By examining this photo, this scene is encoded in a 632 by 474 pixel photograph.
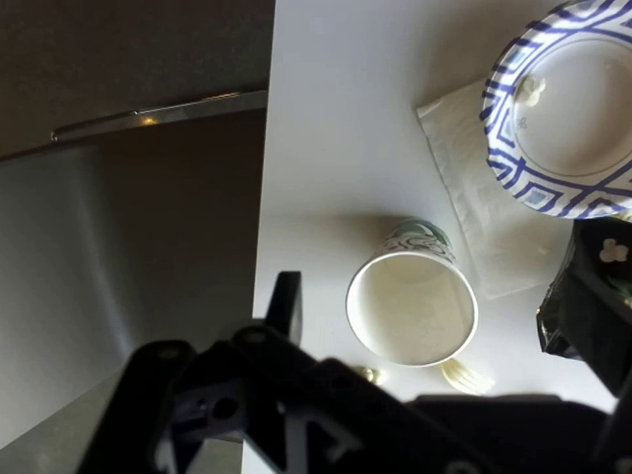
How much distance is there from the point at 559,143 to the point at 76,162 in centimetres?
73.1

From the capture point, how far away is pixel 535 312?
42.4 centimetres

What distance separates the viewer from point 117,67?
1.261 m

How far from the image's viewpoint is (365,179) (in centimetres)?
41.9

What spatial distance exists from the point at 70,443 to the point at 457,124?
1853 millimetres

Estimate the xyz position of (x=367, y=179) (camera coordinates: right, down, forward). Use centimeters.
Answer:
(4.5, -5.0, 41.8)

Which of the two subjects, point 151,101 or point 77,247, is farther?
point 151,101

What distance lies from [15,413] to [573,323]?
857 mm

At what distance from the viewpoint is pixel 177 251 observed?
0.837 m

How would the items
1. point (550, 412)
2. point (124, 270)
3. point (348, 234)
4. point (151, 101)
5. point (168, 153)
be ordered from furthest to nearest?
point (151, 101)
point (124, 270)
point (168, 153)
point (348, 234)
point (550, 412)

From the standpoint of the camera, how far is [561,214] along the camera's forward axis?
0.356 meters

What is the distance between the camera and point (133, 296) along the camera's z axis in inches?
35.02

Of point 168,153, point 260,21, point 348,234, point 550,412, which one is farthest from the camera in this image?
point 260,21

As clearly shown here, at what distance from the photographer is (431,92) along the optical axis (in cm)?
38.1

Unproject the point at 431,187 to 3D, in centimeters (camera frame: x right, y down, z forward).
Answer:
(9.9, -4.2, 40.7)

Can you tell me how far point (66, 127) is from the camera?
136.5 cm

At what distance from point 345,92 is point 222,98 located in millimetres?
866

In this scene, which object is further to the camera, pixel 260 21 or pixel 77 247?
pixel 260 21

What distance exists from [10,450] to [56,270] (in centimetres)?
143.0

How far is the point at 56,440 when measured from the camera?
1742 mm

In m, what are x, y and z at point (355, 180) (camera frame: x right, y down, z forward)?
(0.035, -0.050, 0.421)

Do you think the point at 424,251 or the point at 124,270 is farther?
the point at 124,270

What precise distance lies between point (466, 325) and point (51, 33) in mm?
1362
